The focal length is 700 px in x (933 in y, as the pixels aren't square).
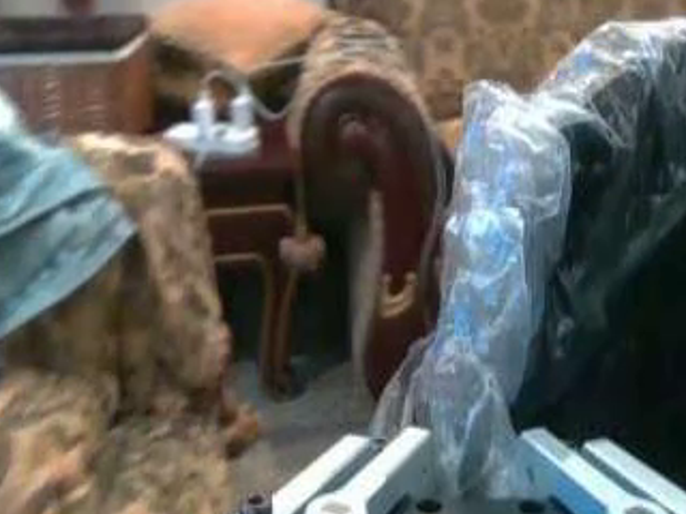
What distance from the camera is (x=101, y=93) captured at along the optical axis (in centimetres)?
163.7

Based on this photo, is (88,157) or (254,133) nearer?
(88,157)

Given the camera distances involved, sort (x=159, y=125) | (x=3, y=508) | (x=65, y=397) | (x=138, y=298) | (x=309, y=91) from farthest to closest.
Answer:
(x=159, y=125)
(x=309, y=91)
(x=138, y=298)
(x=65, y=397)
(x=3, y=508)

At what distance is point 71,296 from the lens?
0.963 m

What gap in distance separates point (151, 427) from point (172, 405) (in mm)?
41

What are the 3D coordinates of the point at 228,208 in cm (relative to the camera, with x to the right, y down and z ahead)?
(-26.7, -9.1, 169.8)

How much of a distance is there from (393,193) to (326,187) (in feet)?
0.508

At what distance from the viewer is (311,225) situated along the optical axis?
1.676 m

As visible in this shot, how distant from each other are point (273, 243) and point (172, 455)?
795mm

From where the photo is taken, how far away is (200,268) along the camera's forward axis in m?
1.107

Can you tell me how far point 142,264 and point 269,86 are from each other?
2.813 feet

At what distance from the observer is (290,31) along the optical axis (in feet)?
6.439

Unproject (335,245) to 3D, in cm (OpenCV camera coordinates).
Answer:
(-1.3, -2.5, 170.1)

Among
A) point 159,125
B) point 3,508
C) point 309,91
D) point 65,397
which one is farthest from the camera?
point 159,125

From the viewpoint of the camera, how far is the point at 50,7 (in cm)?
235.7

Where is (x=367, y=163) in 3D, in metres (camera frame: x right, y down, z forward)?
(0.060, -0.163, 1.589)

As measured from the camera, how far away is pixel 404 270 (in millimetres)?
1649

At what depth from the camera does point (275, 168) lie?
166.1 cm

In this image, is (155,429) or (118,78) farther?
(118,78)

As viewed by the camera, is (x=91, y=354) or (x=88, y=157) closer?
(x=91, y=354)

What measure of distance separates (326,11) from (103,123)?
2.499 feet

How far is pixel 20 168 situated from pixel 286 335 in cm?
91.8

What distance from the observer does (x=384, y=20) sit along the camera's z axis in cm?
206.7
